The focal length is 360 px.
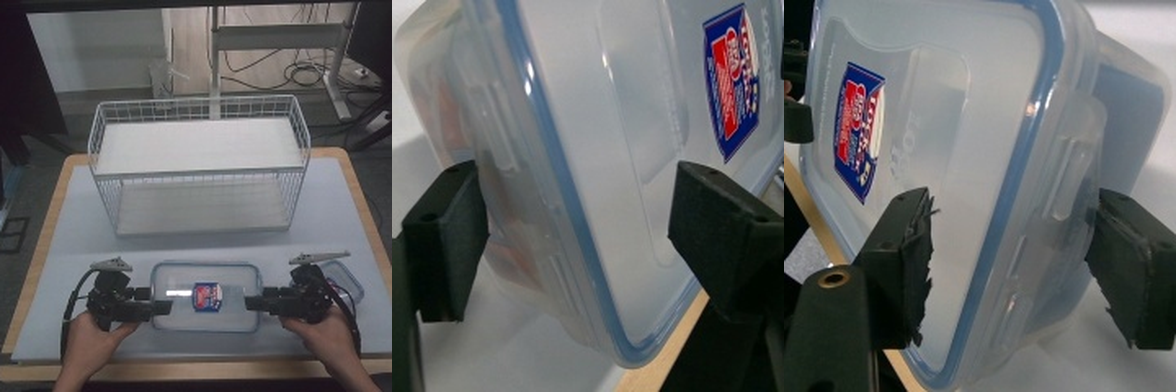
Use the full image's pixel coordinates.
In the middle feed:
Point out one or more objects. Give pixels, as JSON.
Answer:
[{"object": "container", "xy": [618, 123]}, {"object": "label", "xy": [737, 77]}]

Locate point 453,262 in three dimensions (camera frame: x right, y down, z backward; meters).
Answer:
(-0.030, 0.014, -0.075)

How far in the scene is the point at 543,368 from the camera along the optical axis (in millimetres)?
146

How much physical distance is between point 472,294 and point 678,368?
0.132m

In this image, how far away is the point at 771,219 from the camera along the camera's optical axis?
7.7 centimetres

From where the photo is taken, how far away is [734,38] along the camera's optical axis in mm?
184

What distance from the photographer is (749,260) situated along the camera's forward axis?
7.7 centimetres

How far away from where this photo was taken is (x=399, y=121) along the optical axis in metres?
0.151

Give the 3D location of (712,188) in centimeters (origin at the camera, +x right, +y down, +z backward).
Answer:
(3.0, -0.2, -8.8)

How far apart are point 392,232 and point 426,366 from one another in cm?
5.2

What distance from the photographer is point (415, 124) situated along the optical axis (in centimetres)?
15.5

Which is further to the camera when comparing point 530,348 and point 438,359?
point 530,348

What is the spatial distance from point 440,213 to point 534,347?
0.309ft

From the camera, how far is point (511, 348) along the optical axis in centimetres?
14.2

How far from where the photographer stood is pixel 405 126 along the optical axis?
15.2 centimetres

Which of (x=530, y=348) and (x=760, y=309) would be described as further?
(x=530, y=348)

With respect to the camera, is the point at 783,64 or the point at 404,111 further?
the point at 783,64
